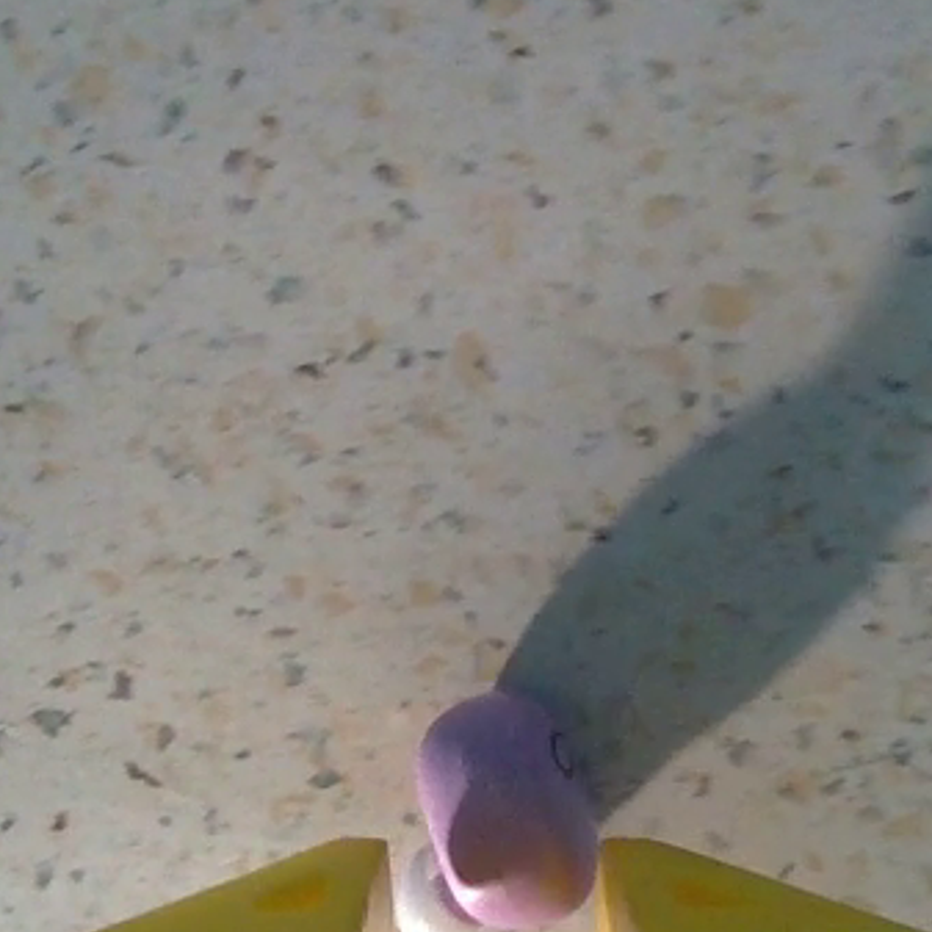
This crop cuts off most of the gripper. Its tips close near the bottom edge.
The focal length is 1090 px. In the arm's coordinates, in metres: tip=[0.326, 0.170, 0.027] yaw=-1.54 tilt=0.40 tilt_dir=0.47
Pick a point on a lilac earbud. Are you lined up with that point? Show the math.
Lilac earbud: at (507, 811)
Spot straight below the gripper: (499, 877)
Error right in the image: about 0.001 m
Error up in the image: about 0.006 m
Image right, in the arm's axes = (cos(yaw), sin(yaw)) = (cos(-1.54), sin(-1.54)) = (0.031, -1.000)
Image up, in the arm's axes = (-sin(yaw), cos(yaw)) = (1.000, 0.031)
Move = error right * image right + error up * image up = 0.001 * (0.031, -1.000) + 0.006 * (1.000, 0.031) = (0.006, -0.001) m
Goal = tip + move = (0.326, 0.170) + (0.006, -0.001) = (0.332, 0.169) m
Distance to move = sqrt(0.006^2 + (-0.001)^2) = 0.006 m
Lined up (within 0.02 m)? 0.006 < 0.02, so yes
